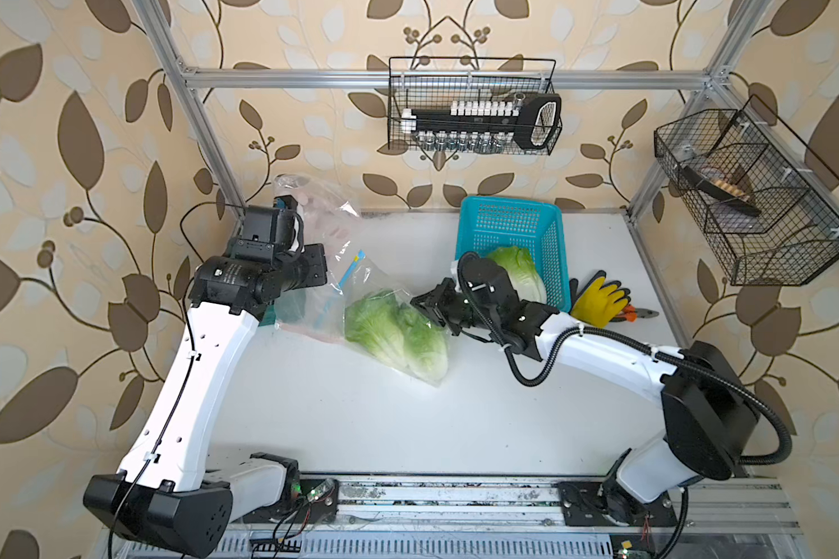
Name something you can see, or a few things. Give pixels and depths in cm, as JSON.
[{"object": "socket set black holder", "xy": [534, 121], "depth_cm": 85.3}, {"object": "dark tool in right basket", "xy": [731, 194], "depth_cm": 75.6}]
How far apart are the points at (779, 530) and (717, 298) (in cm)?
44.3
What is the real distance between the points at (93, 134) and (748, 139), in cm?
121.6
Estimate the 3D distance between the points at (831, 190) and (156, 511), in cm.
102.2
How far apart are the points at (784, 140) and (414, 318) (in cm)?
77.1
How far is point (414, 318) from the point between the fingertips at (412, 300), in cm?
3.7
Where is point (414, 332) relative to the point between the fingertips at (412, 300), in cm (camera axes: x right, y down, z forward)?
0.4, 6.2, -0.1
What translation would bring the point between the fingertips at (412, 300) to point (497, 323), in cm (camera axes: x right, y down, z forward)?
13.3, 1.5, -17.4
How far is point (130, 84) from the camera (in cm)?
80.7
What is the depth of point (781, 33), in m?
0.78
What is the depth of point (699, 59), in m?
0.91
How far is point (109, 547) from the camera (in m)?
0.36
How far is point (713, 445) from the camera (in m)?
0.43
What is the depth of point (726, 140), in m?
0.86
